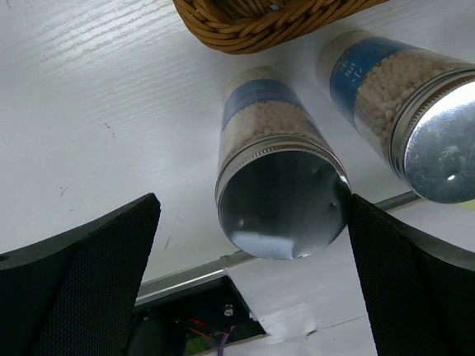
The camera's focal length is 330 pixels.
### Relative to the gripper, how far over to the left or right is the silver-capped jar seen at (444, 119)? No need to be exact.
right 8 centimetres

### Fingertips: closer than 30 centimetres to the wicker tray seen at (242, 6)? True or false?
true

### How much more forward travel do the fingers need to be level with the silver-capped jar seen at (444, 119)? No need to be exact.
1 centimetre

